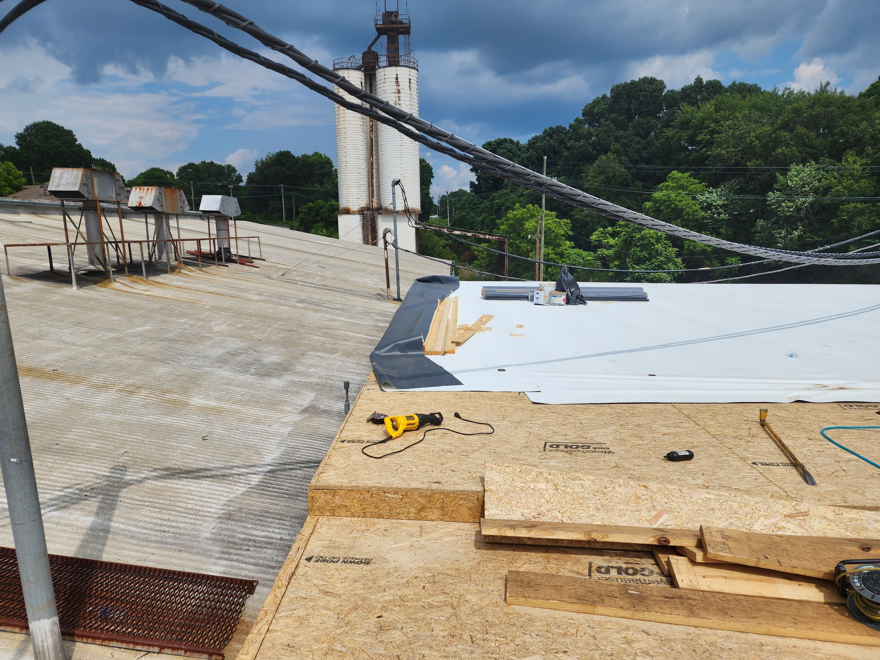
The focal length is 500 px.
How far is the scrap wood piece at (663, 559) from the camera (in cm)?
394.1
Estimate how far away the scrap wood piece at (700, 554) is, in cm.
378.9
